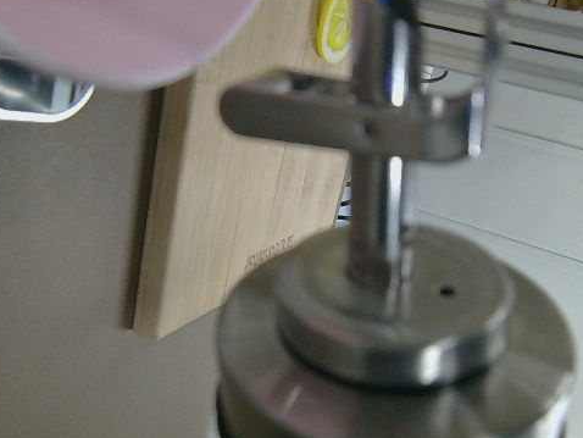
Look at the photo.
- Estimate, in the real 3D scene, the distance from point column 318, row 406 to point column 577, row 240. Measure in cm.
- I get 235.1 cm.
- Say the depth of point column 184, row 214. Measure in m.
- It's 0.288 m away.
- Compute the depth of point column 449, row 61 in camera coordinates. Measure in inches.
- I'd say 18.8 in.
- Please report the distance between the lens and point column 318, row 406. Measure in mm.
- Its depth is about 130 mm.
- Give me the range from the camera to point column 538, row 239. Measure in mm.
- Maybe 2256 mm.
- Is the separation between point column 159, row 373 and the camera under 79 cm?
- yes
